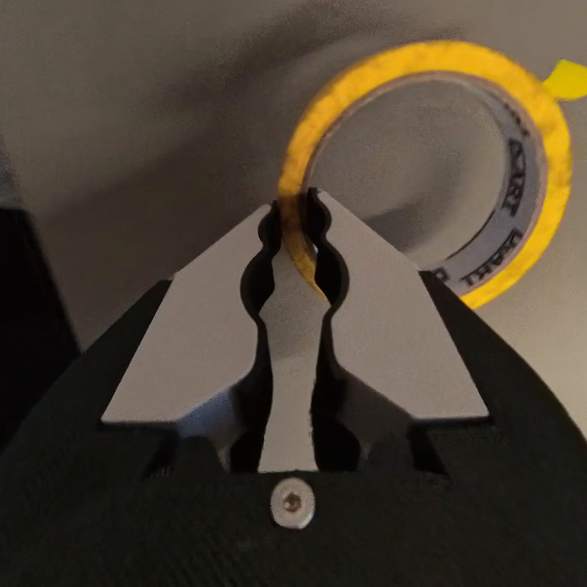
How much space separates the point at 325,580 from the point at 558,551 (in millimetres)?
29

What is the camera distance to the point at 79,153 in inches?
7.23

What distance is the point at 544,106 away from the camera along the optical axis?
4.46 inches

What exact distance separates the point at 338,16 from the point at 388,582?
0.196 metres

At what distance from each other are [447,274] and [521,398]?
0.096 metres

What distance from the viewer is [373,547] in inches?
2.02

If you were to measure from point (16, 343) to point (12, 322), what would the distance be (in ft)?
0.042

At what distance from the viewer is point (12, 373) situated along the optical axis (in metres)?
0.236

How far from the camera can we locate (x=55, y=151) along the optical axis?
184 millimetres

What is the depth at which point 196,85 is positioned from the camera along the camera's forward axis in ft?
0.564

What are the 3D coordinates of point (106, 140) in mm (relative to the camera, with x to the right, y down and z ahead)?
(-93, -77, 181)

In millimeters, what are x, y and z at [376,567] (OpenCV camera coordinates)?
(10, 31, 50)

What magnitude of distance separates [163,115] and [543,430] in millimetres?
187

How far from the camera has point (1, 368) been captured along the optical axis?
0.234 m

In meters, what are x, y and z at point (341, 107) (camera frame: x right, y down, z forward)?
(0.016, -0.062, 0.118)

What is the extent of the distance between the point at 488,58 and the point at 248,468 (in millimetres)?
210

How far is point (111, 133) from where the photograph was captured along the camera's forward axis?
0.591 ft

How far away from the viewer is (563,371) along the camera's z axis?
194mm
